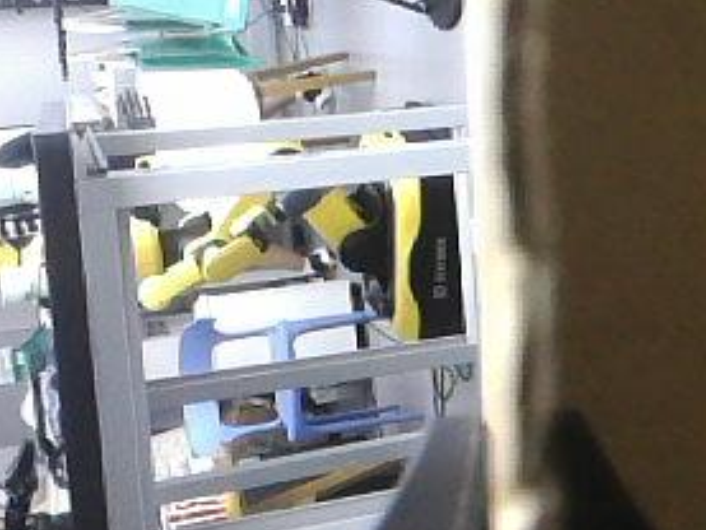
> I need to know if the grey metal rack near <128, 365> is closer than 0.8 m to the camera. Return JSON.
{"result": false}
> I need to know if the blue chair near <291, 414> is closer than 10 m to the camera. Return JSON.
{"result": true}
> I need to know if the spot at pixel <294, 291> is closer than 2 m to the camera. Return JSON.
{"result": false}
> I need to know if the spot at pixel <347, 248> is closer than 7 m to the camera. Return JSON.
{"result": true}
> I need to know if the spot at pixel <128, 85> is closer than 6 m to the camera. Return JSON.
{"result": true}
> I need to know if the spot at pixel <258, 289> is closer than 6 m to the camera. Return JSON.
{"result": true}
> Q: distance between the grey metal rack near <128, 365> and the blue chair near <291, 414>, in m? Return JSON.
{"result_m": 2.35}
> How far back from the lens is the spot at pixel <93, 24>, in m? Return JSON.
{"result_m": 3.11}
